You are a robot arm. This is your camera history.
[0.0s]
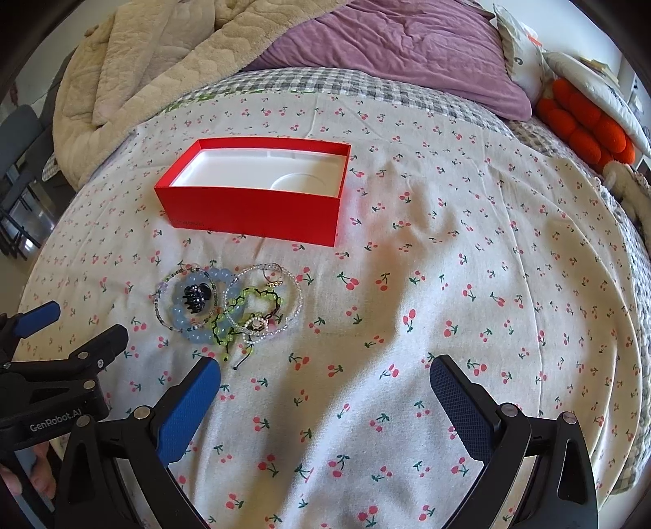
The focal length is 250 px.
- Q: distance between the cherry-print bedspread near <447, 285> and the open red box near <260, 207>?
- About 169 millimeters, straight-line.
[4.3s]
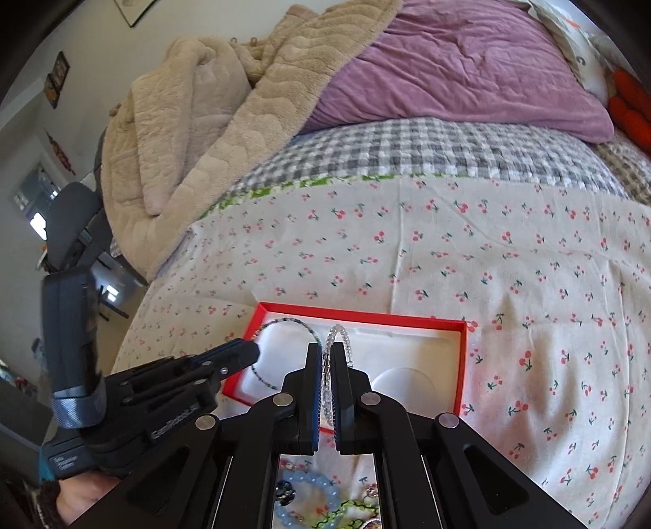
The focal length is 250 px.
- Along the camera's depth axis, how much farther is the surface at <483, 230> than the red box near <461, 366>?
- Approximately 99 millimeters.
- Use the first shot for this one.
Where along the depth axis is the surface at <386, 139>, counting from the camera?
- It's 321 millimeters away.
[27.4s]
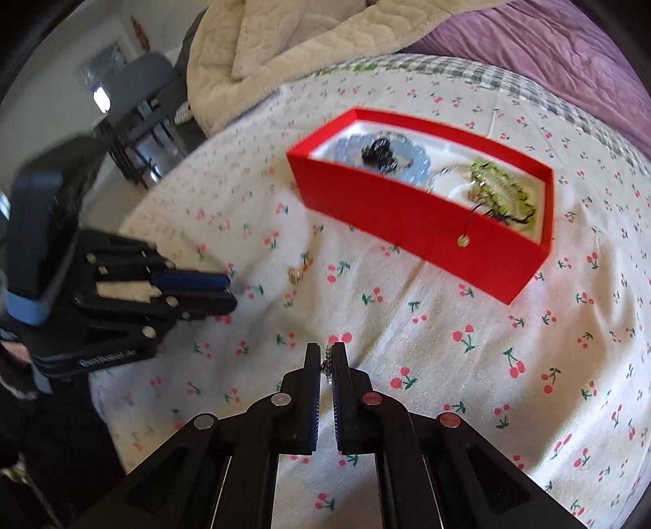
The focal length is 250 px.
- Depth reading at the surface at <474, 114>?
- I'd estimate 221 millimeters.
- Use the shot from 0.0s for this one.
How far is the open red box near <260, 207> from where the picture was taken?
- I'd say 193 millimeters.
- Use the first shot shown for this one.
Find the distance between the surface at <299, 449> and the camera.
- The depth is 129 millimeters.
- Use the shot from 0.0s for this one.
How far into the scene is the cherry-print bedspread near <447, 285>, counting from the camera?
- 196 millimeters from the camera.
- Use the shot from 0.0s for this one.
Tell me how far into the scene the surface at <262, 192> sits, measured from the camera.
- The surface at <262, 192> sits about 179 millimeters away.
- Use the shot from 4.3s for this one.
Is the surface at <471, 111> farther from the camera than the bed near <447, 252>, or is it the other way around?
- Farther: the surface at <471, 111>
